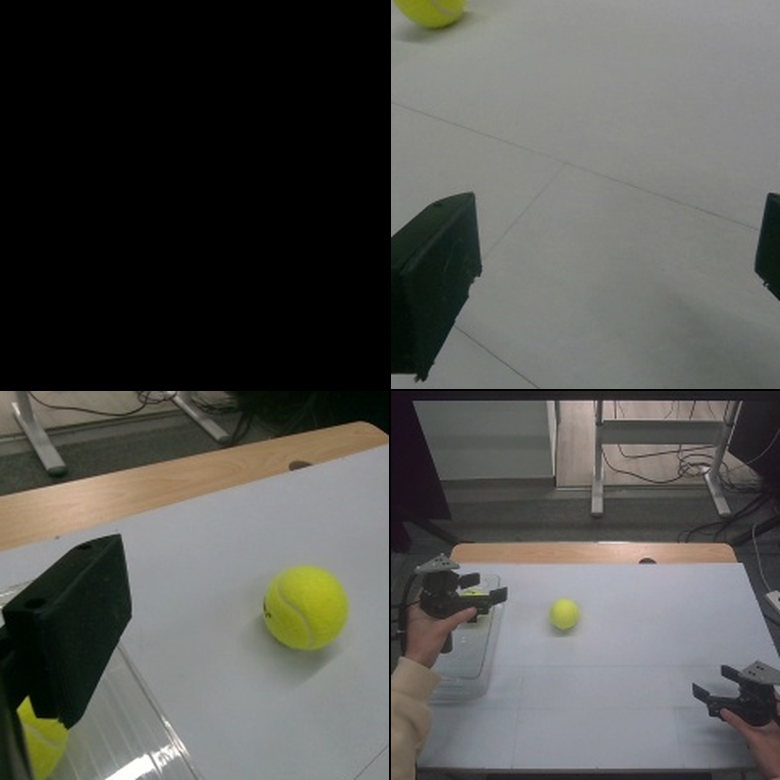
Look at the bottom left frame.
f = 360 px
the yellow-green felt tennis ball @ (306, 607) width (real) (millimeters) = 64
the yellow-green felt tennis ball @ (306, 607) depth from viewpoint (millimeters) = 258
